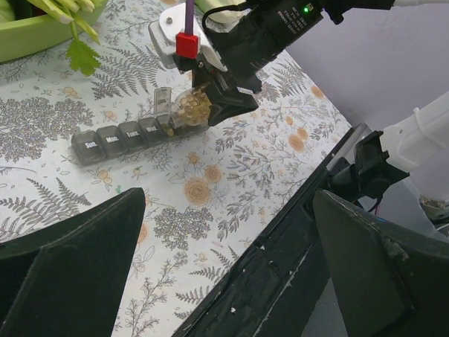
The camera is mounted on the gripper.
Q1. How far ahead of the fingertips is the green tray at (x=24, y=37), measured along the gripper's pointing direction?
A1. 23.9 cm.

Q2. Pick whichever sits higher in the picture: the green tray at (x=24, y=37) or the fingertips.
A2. The green tray at (x=24, y=37).

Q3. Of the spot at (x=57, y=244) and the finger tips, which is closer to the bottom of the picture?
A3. The spot at (x=57, y=244).

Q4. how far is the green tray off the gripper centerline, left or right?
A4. Left by 24.0 cm.

